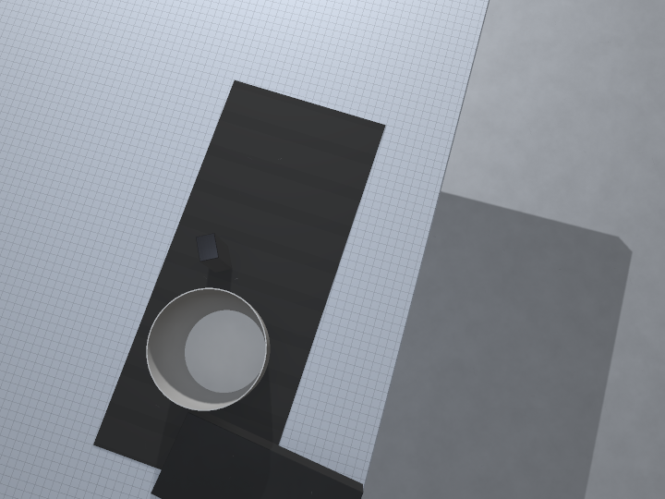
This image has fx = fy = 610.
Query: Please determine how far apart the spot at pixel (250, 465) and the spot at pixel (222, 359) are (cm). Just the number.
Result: 15.7
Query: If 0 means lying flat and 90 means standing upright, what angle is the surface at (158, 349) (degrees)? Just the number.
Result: 85
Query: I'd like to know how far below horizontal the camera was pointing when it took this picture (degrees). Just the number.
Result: 79
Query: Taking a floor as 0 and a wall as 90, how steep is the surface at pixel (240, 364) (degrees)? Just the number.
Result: 0
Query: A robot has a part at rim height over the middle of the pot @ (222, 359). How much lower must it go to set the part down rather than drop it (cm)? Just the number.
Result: 11.3
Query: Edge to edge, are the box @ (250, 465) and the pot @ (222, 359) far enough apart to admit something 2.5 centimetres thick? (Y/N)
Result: N
